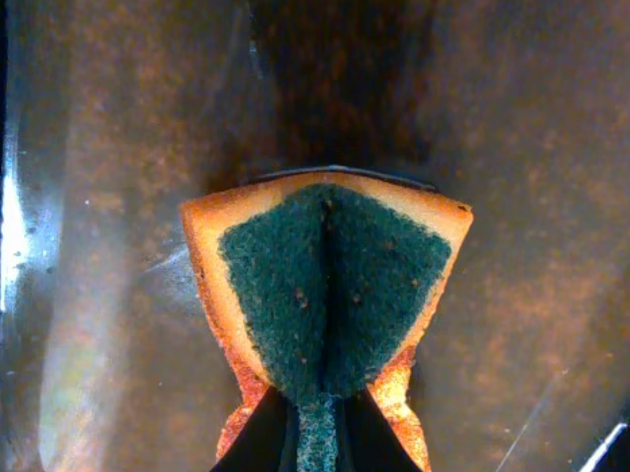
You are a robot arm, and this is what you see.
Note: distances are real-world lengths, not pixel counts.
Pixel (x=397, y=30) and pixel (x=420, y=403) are 9.9 cm apart.
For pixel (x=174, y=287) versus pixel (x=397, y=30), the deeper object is pixel (x=174, y=287).
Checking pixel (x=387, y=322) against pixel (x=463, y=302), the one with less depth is pixel (x=387, y=322).
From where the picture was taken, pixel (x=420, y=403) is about 12.6 cm away.
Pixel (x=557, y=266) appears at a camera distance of 10.8 cm.
